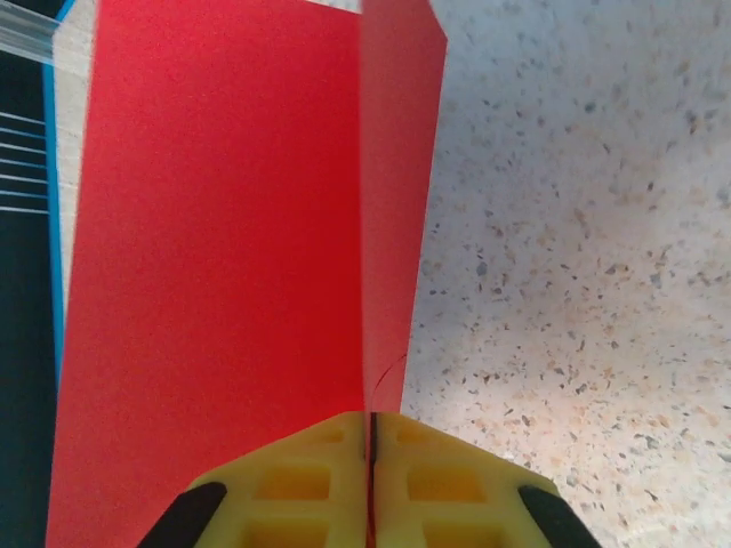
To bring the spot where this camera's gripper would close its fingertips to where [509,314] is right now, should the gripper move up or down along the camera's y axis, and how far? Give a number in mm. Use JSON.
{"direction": "up", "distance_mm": 20}

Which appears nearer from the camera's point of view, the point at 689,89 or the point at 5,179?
the point at 689,89

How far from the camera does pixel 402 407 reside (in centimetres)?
18.3

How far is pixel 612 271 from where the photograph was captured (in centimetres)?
13.5

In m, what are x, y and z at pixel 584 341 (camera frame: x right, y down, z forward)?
(0.069, 0.022, 0.140)

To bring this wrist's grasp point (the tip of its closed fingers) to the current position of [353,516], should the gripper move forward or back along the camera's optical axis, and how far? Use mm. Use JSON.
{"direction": "back", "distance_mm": 36}

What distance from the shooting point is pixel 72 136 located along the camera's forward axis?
1.496ft

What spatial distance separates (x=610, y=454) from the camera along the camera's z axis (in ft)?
0.442

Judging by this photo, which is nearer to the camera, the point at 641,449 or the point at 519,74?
the point at 641,449

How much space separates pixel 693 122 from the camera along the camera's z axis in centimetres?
12.3

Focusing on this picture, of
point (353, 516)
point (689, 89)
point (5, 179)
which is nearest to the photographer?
point (353, 516)

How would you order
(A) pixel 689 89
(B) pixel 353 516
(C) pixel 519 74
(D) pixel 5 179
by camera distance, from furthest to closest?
(D) pixel 5 179 → (C) pixel 519 74 → (A) pixel 689 89 → (B) pixel 353 516

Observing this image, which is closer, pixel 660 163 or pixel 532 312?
pixel 660 163

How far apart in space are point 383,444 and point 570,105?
0.412ft

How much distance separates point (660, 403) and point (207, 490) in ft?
0.411

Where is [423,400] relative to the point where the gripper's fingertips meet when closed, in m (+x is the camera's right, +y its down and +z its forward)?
(0.022, 0.016, 0.085)

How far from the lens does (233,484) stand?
0.209ft

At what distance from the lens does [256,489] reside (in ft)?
0.208

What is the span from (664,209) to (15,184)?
0.609m

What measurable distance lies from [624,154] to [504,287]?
56 millimetres

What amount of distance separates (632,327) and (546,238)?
38 mm

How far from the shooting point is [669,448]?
0.125 m

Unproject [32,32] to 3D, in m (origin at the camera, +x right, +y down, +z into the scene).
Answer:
(-0.371, -0.268, 0.491)

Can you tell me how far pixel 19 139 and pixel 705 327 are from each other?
63.9 cm

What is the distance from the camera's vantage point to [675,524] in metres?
0.124

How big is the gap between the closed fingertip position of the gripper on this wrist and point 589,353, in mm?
84

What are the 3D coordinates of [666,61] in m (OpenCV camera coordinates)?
(0.087, -0.061, 0.127)
